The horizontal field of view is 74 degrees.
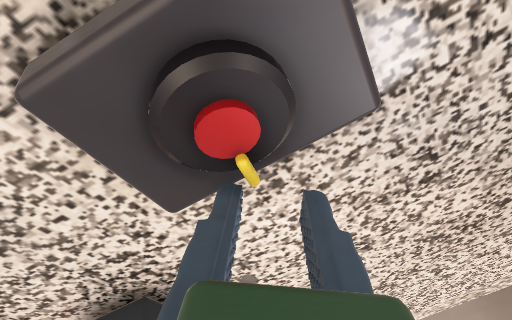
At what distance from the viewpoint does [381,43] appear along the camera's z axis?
183 mm

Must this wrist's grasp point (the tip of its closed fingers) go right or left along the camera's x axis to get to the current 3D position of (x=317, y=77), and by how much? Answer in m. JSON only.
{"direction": "right", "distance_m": 0.019}

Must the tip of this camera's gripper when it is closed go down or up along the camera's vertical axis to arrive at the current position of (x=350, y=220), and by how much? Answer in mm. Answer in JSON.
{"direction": "down", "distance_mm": 33}

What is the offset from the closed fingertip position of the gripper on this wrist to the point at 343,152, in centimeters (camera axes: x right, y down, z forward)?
(5.3, -2.6, 7.1)

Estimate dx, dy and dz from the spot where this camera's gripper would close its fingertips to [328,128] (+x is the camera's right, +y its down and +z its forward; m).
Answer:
(0.028, -0.036, 0.001)

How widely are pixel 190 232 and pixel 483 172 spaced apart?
0.820ft

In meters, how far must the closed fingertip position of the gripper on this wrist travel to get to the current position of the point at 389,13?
0.111

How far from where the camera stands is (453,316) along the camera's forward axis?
1183 mm

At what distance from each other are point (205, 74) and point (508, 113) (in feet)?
0.764

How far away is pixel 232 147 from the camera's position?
139mm

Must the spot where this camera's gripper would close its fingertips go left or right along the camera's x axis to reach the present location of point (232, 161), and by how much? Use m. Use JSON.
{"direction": "left", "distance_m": 0.018}

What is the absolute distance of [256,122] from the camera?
13.2 centimetres

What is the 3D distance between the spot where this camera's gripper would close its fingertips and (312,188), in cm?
9.9

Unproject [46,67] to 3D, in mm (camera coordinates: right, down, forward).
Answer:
(-77, -34, 125)

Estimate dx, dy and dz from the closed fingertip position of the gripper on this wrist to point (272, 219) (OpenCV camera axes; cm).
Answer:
(0.6, 2.7, 11.1)

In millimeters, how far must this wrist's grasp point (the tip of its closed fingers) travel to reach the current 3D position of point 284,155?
26

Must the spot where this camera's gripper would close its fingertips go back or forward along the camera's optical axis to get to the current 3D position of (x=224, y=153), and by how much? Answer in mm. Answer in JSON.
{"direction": "back", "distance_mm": 27}

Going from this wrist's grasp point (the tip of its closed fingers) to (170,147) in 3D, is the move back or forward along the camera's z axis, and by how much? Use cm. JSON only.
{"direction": "back", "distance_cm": 2.8}

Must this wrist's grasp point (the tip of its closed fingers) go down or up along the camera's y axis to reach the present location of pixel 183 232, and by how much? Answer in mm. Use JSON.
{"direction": "down", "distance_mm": 36}

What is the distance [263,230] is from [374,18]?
0.181 meters
